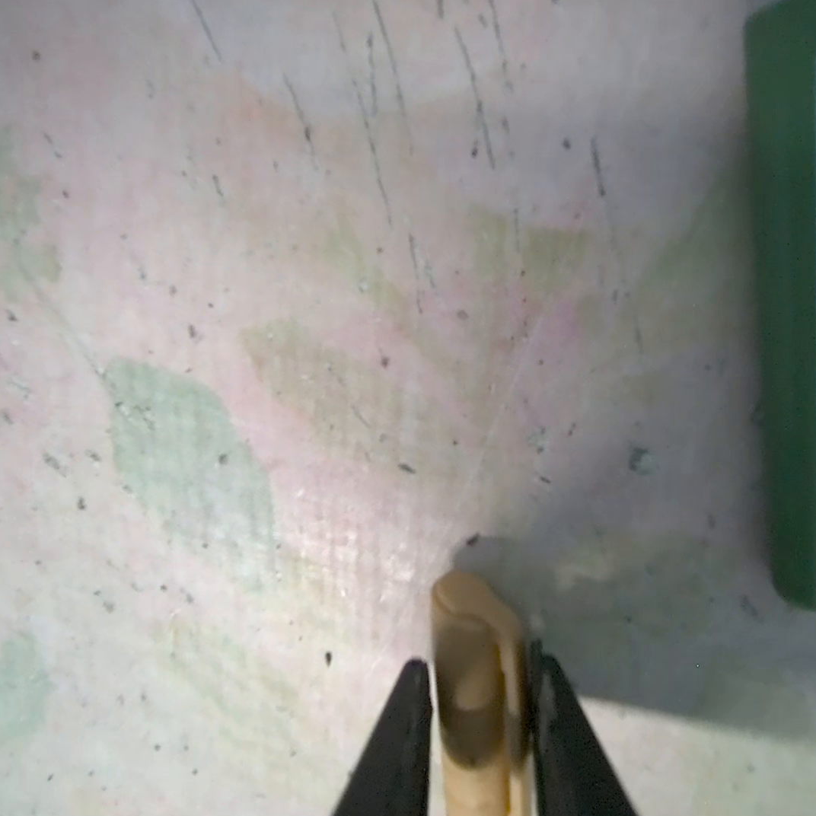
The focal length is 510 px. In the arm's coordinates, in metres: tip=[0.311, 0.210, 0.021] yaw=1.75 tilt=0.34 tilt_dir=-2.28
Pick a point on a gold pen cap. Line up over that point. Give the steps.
Gold pen cap: at (473, 674)
Spot straight below the gripper: (468, 687)
Error right in the image: about 0.002 m
Error up in the image: about 0.005 m
Image right, in the arm's axes = (cos(yaw), sin(yaw)) = (cos(1.75), sin(1.75)) = (-0.178, 0.984)
Image up, in the arm's axes = (-sin(yaw), cos(yaw)) = (-0.984, -0.178)
Move = error right * image right + error up * image up = 0.002 * (-0.178, 0.984) + 0.005 * (-0.984, -0.178) = (-0.005, 0.001) m
Target = tip + move = (0.311, 0.210) + (-0.005, 0.001) = (0.306, 0.211) m
Length of the move = sqrt((-0.005)^2 + 0.001^2) = 0.005 m
Lined up already (within 0.02 m)? 0.005 < 0.02, so yes
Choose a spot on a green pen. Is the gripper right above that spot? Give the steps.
Green pen: at (806, 310)
Spot straight below the gripper: (468, 687)
Error right in the image: about 0.047 m
Error up in the image: about 0.065 m
Image right, in the arm's axes = (cos(yaw), sin(yaw)) = (cos(1.75), sin(1.75)) = (-0.178, 0.984)
Image up, in the arm's axes = (-sin(yaw), cos(yaw)) = (-0.984, -0.178)
Move = error right * image right + error up * image up = 0.047 * (-0.178, 0.984) + 0.065 * (-0.984, -0.178) = (-0.072, 0.035) m
Target = tip + move = (0.311, 0.210) + (-0.072, 0.035) = (0.239, 0.245) m
Length of the move = sqrt((-0.072)^2 + 0.035^2) = 0.080 m
Lined up (within 0.02 m)? 0.080 >= 0.02, so no
